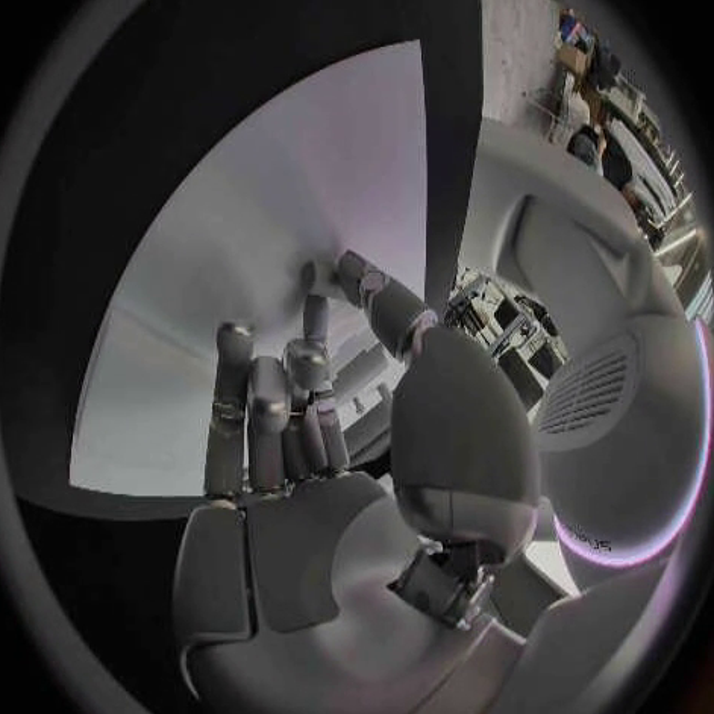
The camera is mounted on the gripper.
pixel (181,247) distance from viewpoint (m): 0.06
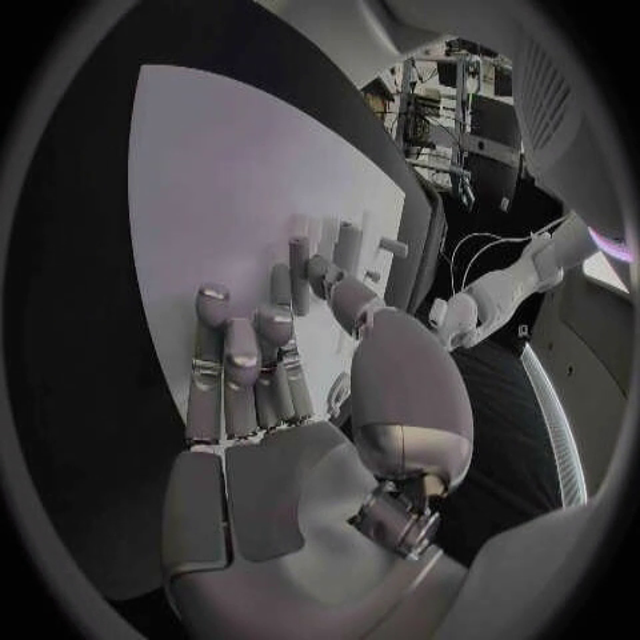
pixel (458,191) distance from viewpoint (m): 0.88
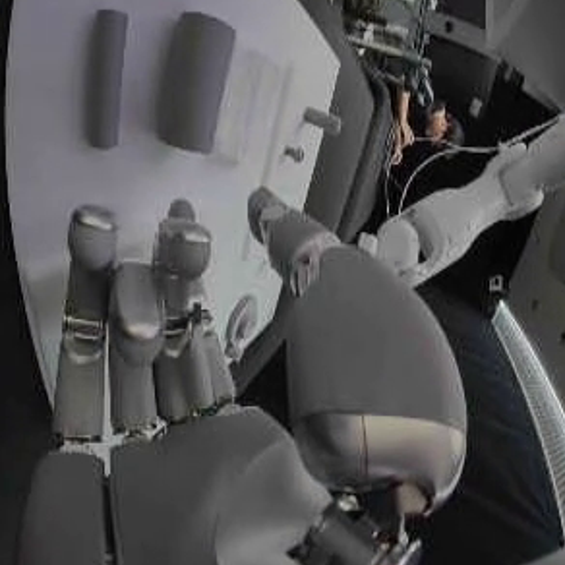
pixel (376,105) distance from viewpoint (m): 0.93
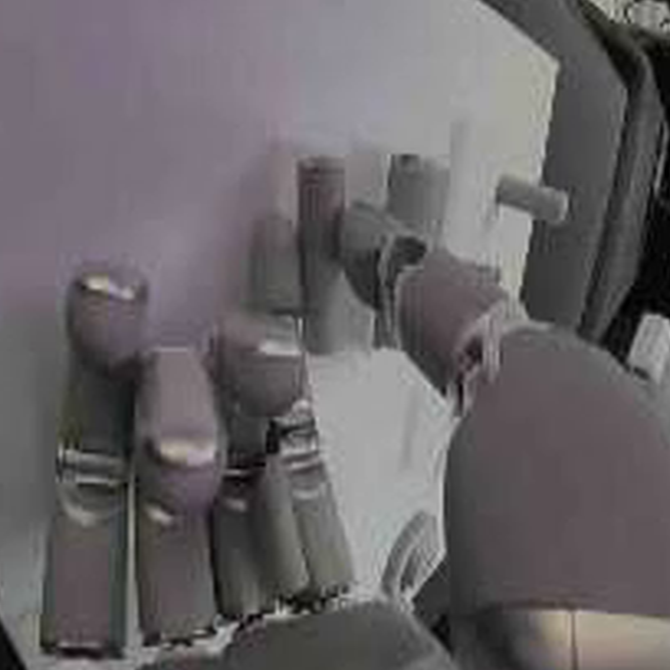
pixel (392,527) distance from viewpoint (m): 0.28
